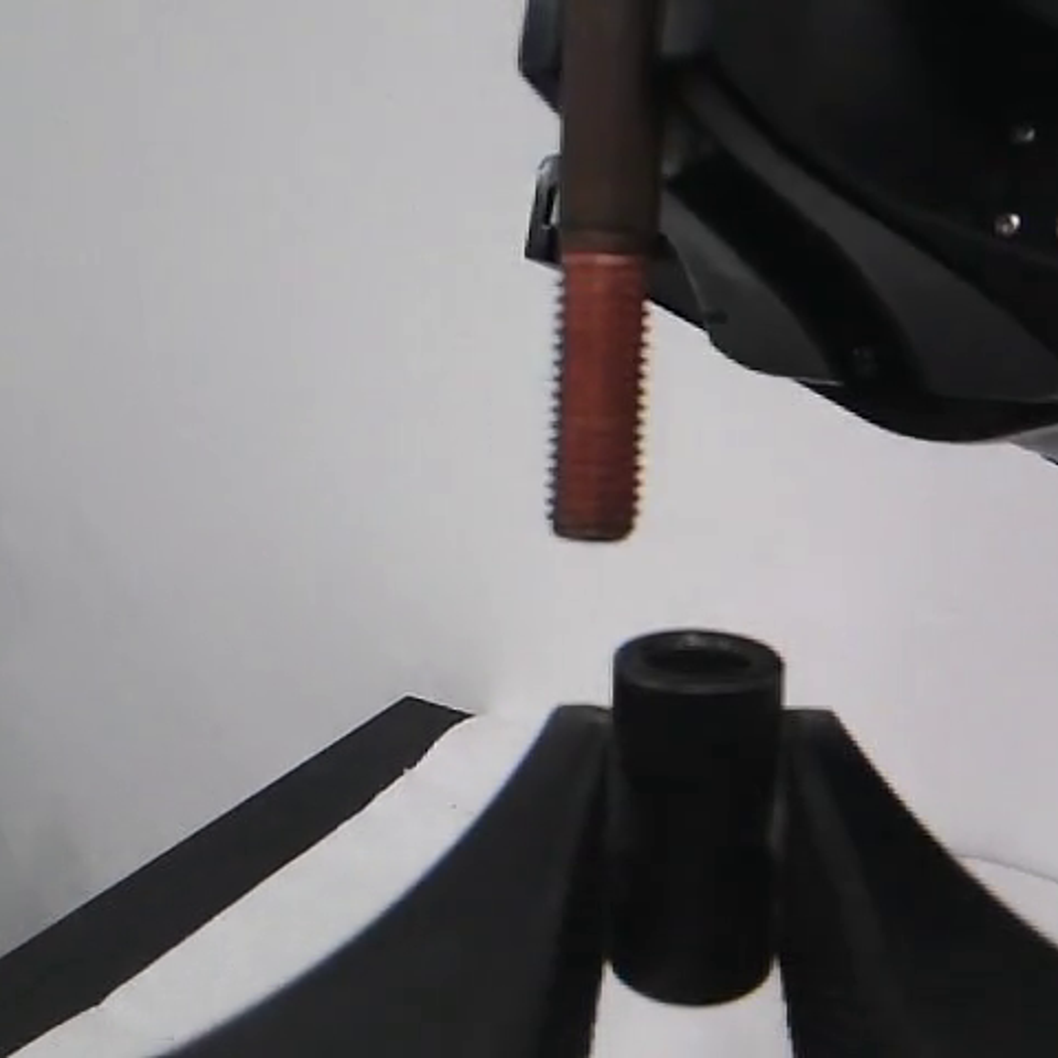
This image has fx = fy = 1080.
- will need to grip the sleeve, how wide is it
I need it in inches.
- Probably around 0.6 in.
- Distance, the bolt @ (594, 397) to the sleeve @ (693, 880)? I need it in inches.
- It's about 1.8 in.
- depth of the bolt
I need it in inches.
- 3.7 in.
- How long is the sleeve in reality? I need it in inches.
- Estimated 1.4 in.
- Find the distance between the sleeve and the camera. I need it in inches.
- The camera is 4.0 in from the sleeve.
